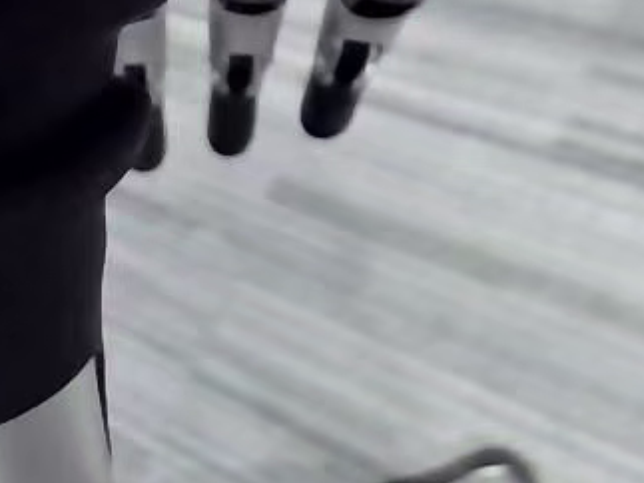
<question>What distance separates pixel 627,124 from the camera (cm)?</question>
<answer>65.1 cm</answer>
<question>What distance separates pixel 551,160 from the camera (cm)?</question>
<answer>64.9 cm</answer>
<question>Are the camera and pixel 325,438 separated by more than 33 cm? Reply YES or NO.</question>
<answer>YES</answer>
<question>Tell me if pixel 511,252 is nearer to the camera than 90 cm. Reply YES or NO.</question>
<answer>YES</answer>
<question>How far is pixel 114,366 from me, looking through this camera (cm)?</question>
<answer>62.7 cm</answer>
